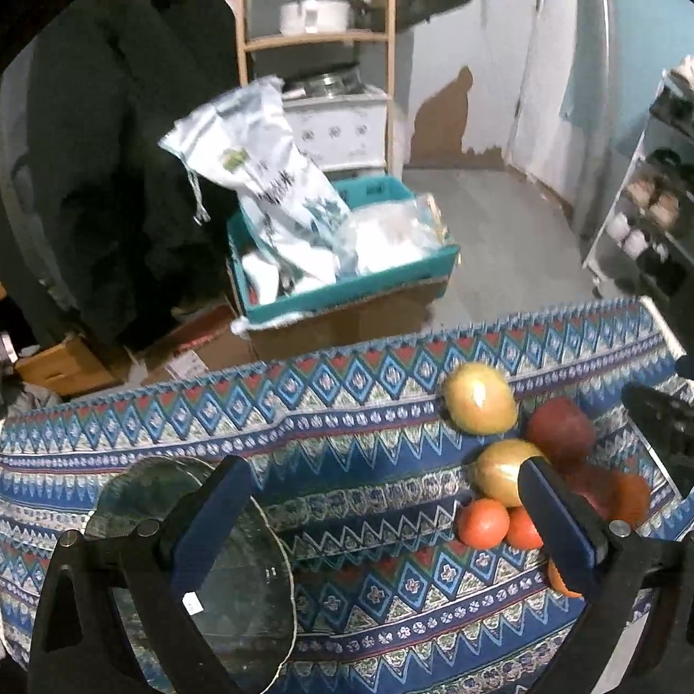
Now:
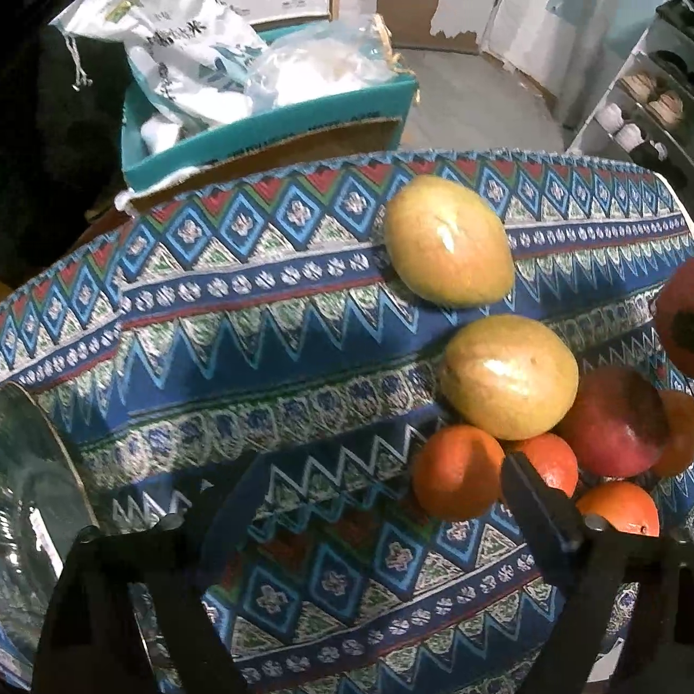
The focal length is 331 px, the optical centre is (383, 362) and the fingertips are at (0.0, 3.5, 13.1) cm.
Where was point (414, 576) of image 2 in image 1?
[457, 585]
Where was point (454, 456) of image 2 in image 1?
[482, 513]
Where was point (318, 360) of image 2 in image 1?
[407, 464]
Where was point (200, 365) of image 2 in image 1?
[341, 464]
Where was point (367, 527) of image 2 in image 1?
[431, 555]
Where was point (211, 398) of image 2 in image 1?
[349, 482]
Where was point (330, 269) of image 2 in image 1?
[412, 412]
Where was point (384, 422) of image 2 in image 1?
[442, 498]
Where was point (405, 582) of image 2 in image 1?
[451, 588]
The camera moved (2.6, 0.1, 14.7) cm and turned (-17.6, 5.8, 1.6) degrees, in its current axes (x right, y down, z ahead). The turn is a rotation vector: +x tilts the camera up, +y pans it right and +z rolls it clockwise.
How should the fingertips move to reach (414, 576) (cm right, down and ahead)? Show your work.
Match in image 1: (457, 585)
Lens distortion: too large to triangulate
Depth by eye ≈ 14.8 cm
Right of the camera ≈ 1.7 cm
Down from the camera ≈ 11.3 cm
Offset = (right, down, depth) - fingertips = (1.7, 11.3, 14.8) - (0.0, 3.5, 13.1) = (1.7, 7.8, 1.7) cm
Between the fingers? no
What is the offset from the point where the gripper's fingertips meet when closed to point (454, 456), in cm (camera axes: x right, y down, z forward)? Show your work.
Match in image 1: (482, 513)
Lens distortion: too large to triangulate
Depth by eye ≈ 13.8 cm
Right of the camera ≈ 3.1 cm
Down from the camera ≈ 4.1 cm
Offset = (right, down, depth) - fingertips = (3.1, 4.1, 13.8) - (0.0, 3.5, 13.1) = (3.1, 0.6, 0.7) cm
Between the fingers? maybe
